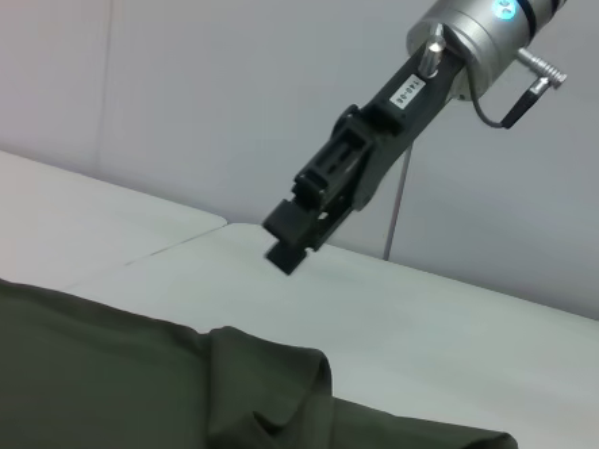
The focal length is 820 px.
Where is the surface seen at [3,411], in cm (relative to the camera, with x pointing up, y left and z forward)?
(-10.6, 16.6, 46.0)

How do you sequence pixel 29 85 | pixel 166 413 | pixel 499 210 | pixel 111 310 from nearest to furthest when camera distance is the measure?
1. pixel 166 413
2. pixel 111 310
3. pixel 499 210
4. pixel 29 85

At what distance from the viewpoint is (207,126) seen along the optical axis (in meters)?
0.907

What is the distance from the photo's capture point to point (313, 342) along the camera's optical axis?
62.7cm

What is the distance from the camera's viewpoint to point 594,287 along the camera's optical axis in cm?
79.5

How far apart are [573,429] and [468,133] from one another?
332mm

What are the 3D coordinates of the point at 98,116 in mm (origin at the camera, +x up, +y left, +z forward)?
(124, 232, 955)

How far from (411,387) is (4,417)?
10.81 inches

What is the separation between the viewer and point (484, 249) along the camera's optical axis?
32.36 inches

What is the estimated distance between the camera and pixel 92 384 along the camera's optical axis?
50.4 centimetres

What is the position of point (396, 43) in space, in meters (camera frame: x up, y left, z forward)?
(0.175, -0.094, 0.812)

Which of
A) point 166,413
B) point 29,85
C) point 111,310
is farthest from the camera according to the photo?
point 29,85

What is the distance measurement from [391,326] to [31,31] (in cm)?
56.3

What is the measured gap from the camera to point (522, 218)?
2.636ft

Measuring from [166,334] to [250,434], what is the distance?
13.9 cm

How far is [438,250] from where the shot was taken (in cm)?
83.8

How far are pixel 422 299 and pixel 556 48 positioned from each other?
25.8 cm

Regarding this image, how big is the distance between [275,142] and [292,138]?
0.021 meters

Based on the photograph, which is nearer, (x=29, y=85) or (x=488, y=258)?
(x=488, y=258)

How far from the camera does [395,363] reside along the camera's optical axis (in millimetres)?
617

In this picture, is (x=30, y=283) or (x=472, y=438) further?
(x=30, y=283)

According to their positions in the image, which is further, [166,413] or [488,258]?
[488,258]

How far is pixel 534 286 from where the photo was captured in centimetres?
81.4
